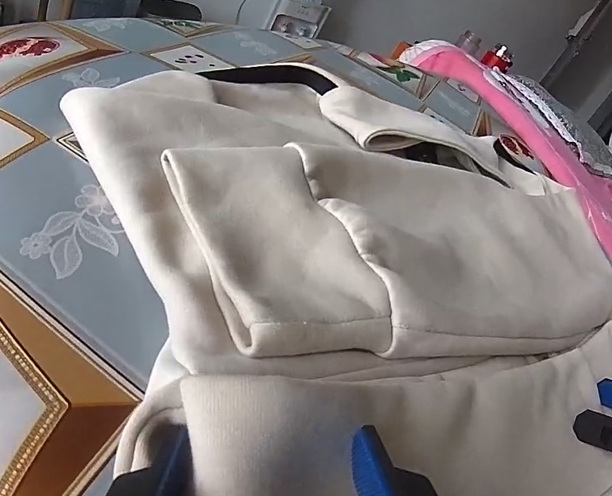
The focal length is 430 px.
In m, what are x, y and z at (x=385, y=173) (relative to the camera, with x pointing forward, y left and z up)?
(0.264, -0.050, 0.048)

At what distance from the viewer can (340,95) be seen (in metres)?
0.303

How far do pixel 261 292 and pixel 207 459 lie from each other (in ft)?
0.202

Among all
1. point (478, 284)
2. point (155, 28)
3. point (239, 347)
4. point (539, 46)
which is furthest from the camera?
point (539, 46)

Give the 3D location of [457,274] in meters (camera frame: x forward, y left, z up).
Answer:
(0.229, -0.085, -0.012)

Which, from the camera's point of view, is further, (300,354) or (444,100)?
(444,100)

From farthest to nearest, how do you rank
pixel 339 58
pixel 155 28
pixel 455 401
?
pixel 339 58
pixel 155 28
pixel 455 401

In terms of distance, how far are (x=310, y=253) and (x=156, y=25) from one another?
1.104 feet

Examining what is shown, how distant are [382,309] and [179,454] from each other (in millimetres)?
96

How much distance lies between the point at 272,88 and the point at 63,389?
0.833ft

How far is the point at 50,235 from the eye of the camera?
0.493 feet

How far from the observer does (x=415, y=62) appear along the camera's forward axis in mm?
795

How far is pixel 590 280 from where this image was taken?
318 millimetres

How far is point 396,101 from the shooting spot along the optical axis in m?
0.465

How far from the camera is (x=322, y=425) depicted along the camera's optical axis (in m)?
0.112

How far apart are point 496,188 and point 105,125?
0.302 metres

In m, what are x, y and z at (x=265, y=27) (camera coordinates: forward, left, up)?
(1.626, 0.146, 0.947)

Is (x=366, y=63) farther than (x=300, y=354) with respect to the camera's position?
Yes

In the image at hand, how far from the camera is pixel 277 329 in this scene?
0.129 metres

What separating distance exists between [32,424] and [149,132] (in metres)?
0.145

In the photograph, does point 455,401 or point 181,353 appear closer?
point 181,353

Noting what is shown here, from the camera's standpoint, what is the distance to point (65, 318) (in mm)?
129

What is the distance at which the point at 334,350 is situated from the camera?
14.4 centimetres
